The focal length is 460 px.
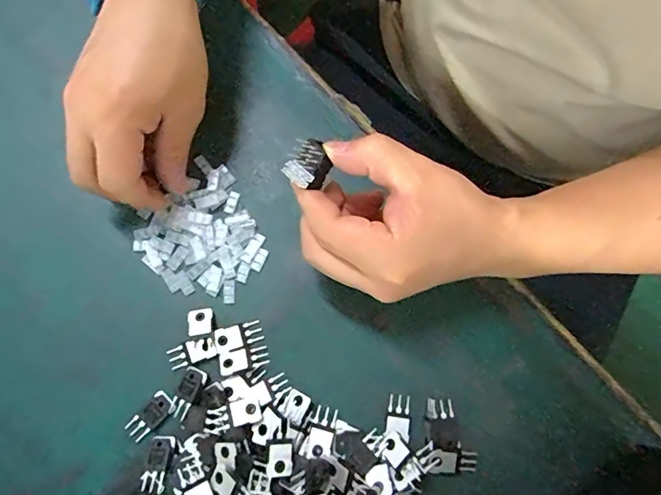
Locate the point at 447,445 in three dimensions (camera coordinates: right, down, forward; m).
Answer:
(0.073, 0.124, 0.288)

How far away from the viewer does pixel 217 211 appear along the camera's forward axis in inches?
12.56

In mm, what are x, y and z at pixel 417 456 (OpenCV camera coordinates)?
(52, 126, 277)

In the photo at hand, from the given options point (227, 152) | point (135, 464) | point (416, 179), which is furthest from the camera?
point (227, 152)

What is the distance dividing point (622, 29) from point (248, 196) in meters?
0.242

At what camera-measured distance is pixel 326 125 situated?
33.9 cm

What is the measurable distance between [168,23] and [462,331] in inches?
10.34

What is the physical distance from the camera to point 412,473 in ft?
0.882

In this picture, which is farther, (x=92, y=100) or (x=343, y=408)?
(x=343, y=408)

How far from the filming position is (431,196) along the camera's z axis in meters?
0.252

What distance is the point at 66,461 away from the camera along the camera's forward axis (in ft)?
0.946

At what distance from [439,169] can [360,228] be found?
57 mm

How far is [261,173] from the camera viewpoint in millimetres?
330

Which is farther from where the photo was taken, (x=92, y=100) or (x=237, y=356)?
(x=237, y=356)

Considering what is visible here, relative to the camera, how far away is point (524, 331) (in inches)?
12.13

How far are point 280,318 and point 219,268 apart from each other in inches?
2.10

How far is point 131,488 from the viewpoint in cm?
28.3

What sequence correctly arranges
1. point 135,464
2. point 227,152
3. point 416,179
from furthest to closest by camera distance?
point 227,152 > point 135,464 > point 416,179

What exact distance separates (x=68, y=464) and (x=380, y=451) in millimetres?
193

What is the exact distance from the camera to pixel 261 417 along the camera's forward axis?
0.914ft

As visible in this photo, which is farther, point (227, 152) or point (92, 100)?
point (227, 152)

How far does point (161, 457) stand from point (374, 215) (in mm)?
195

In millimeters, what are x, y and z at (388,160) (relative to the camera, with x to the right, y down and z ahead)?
(32, -47, 250)
